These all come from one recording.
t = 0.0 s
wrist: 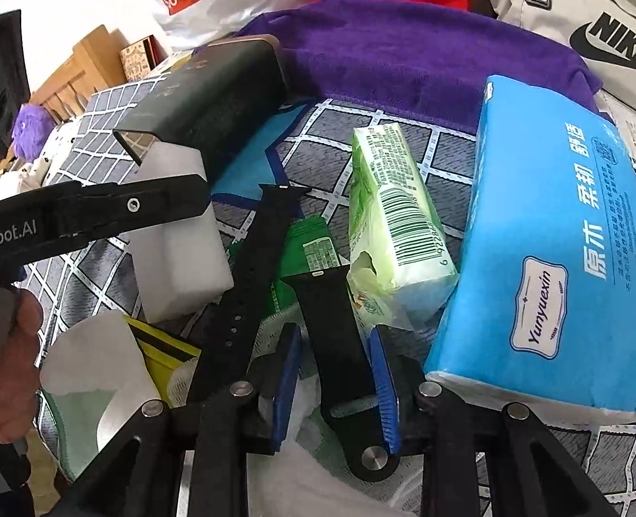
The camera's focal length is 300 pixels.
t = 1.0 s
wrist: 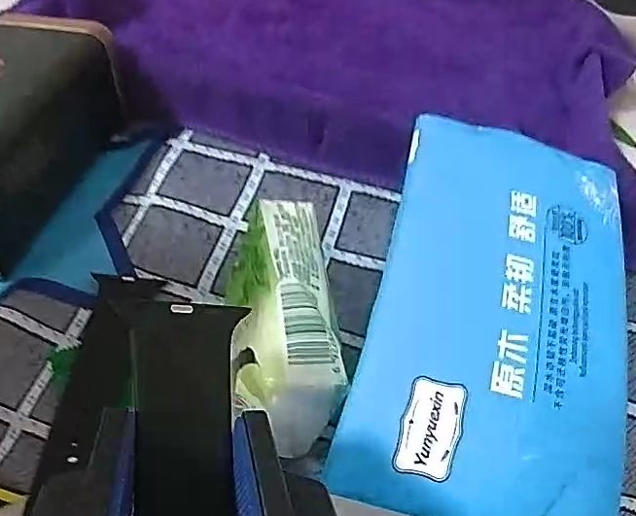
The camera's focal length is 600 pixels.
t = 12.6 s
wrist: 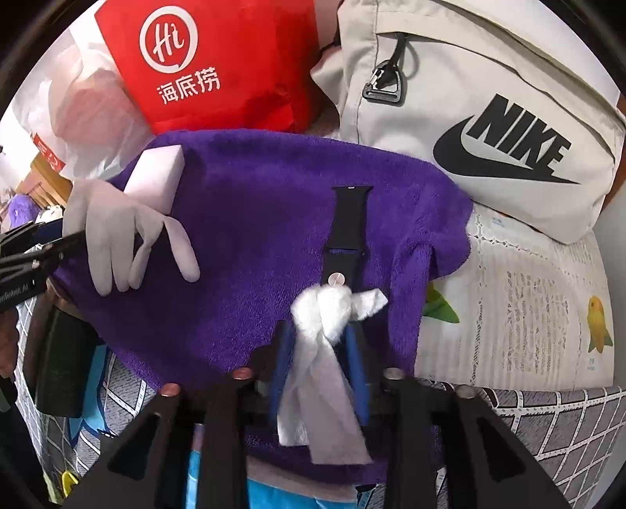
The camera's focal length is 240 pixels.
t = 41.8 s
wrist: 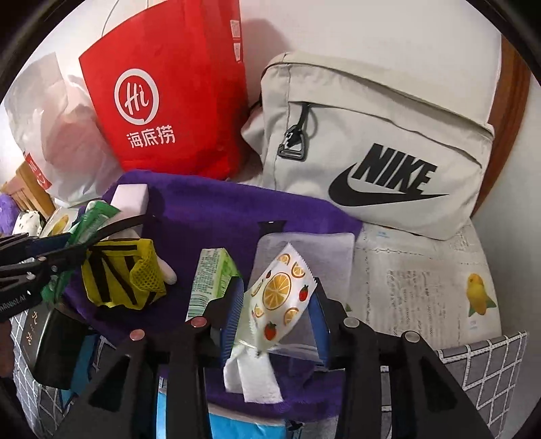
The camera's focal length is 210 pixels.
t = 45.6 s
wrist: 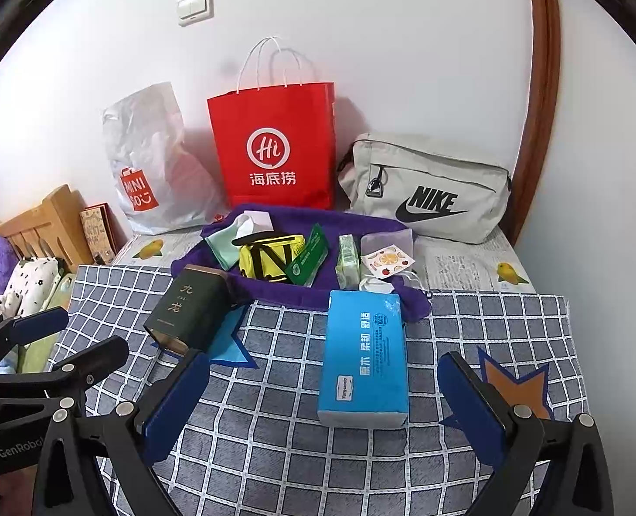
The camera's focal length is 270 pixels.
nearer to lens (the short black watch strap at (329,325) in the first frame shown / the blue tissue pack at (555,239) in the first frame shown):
blue tissue pack
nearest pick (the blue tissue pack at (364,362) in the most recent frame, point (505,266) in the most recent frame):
blue tissue pack at (364,362) in the most recent frame
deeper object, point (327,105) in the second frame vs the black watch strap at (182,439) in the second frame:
point (327,105) in the second frame
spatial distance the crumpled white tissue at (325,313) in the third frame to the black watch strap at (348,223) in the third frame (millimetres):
78
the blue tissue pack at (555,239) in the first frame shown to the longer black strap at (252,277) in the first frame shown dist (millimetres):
123
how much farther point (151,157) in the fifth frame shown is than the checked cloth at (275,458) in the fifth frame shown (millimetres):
190
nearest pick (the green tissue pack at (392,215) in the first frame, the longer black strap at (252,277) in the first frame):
green tissue pack
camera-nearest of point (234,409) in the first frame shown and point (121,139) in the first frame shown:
point (234,409) in the first frame shown
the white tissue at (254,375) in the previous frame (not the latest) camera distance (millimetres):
116
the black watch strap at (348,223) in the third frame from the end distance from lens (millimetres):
172
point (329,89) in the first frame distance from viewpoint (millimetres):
199
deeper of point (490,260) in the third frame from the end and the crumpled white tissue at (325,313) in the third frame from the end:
point (490,260) in the third frame from the end
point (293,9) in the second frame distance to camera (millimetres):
379
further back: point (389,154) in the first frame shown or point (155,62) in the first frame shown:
point (155,62) in the first frame shown
